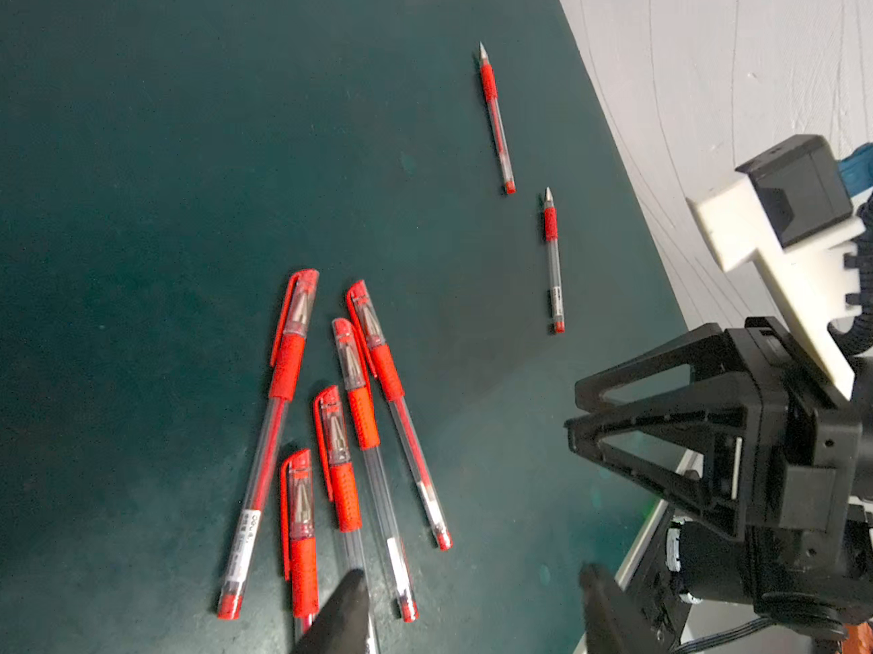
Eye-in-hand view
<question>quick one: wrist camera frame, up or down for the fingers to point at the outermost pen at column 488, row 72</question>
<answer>up</answer>
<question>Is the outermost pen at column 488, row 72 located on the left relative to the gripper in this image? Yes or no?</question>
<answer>no</answer>
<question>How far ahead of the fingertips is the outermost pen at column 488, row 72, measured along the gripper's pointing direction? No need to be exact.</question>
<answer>15 inches</answer>
